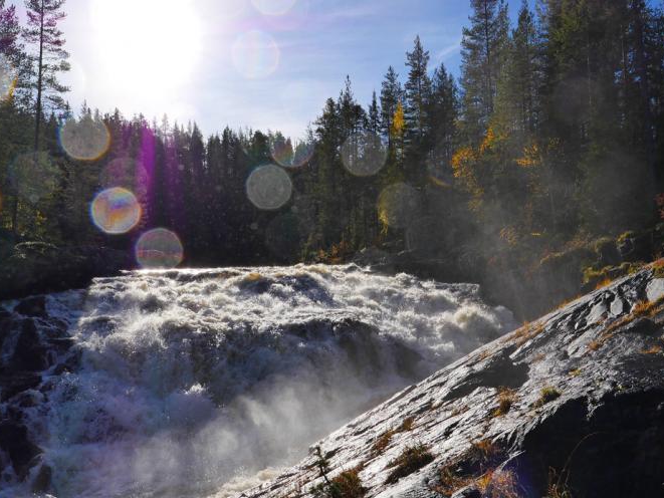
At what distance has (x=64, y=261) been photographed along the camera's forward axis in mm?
26278

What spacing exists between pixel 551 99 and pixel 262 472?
32312 millimetres

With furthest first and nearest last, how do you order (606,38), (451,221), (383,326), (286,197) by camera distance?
(286,197)
(451,221)
(606,38)
(383,326)

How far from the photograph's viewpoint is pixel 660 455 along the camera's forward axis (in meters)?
4.38

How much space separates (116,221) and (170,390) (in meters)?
41.9

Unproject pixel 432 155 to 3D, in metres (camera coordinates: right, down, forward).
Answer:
(11.09, -10.36, 53.34)

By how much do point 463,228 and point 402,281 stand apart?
13.7m

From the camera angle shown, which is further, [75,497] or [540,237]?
[540,237]

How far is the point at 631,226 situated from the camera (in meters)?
24.6

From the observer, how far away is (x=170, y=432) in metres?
14.6

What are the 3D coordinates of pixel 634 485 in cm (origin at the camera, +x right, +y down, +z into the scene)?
(271, 212, 432)

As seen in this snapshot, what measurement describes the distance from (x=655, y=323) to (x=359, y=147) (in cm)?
4880

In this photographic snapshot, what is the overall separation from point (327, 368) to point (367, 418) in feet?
22.8

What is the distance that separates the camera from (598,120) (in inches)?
1052

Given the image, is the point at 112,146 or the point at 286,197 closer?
the point at 112,146

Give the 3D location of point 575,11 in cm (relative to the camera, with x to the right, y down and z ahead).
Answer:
(1653, -1615, 3275)

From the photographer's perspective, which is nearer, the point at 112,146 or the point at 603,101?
the point at 603,101

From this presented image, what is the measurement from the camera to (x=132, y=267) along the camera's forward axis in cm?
3665

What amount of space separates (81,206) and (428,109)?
35.5 meters

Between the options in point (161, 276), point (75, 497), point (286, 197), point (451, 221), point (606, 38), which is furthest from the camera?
point (286, 197)

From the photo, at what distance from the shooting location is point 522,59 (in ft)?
123

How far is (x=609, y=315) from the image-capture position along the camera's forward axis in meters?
9.74

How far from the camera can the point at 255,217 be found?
69.7 m
